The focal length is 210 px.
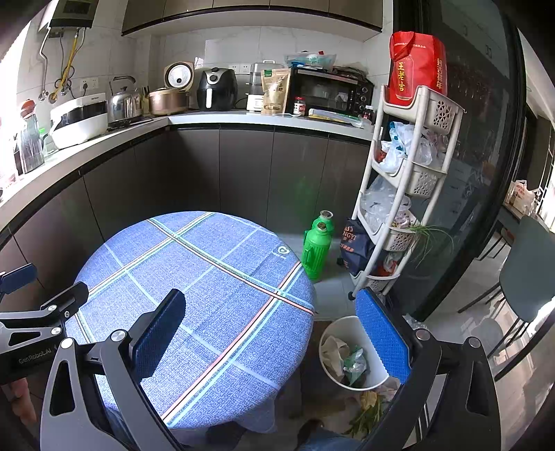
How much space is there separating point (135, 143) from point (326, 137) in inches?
38.67

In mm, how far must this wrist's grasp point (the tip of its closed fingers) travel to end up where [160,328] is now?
73

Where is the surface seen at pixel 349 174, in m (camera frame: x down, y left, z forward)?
(-0.350, -0.459, 1.170)

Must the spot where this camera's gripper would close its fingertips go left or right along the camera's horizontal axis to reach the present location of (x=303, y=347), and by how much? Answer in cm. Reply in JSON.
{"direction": "right", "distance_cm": 5.2}

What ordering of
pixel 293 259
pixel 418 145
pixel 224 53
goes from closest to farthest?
pixel 293 259 → pixel 418 145 → pixel 224 53

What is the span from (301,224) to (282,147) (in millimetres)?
518

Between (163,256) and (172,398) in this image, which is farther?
(163,256)

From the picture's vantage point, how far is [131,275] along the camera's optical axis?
398mm

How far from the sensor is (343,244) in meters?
1.073

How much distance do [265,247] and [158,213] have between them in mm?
867

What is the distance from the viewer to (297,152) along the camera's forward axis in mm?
1121

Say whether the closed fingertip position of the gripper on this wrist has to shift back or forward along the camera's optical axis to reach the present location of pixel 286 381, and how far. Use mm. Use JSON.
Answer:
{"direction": "forward", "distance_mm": 142}

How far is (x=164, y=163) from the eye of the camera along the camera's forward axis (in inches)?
42.65

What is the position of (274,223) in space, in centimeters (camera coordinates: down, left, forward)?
(-6.7, -1.5, 138.9)

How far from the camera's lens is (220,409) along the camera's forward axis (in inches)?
8.60

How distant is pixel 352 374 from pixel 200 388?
407 mm

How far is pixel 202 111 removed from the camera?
1.119 m

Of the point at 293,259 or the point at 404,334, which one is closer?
the point at 404,334

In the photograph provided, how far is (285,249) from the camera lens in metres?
0.516

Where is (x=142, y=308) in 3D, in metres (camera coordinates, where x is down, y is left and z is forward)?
(0.145, 0.251, 0.339)

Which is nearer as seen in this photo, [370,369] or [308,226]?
[370,369]

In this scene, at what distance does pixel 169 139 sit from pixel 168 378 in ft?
4.026

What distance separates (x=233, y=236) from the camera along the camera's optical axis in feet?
1.777

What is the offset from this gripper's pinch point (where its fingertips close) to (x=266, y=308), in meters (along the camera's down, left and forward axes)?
(0.102, 0.010, 0.248)

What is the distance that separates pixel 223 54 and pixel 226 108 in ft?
1.796

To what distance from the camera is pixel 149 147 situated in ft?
2.939

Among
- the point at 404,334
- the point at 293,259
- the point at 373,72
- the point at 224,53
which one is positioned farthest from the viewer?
the point at 224,53
